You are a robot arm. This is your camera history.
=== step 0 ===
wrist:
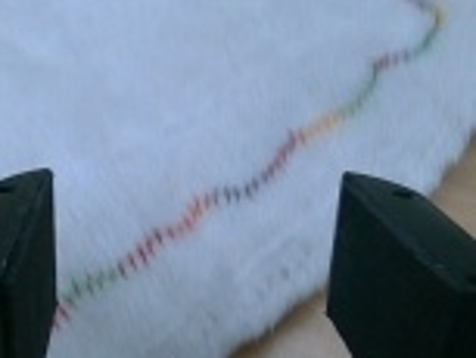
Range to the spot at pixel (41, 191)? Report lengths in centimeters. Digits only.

9.7

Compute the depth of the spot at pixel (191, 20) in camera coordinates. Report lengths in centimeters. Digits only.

21.5

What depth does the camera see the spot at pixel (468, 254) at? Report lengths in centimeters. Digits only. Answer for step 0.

8.0

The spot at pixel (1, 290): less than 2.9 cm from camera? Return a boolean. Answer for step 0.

false

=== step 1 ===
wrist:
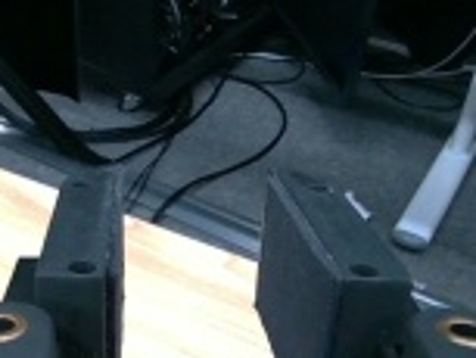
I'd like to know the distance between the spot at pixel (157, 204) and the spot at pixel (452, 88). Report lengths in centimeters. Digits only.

92.3

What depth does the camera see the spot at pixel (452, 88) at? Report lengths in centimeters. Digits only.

191.4

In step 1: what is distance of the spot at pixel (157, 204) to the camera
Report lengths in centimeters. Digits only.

144.4

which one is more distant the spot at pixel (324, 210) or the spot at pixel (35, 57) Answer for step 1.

spot at pixel (35, 57)

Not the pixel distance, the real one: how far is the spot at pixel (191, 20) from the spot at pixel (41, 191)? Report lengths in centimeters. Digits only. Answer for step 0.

13.0

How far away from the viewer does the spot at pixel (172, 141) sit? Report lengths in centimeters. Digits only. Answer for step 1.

163.9

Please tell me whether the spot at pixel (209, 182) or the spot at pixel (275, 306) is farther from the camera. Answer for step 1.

spot at pixel (209, 182)

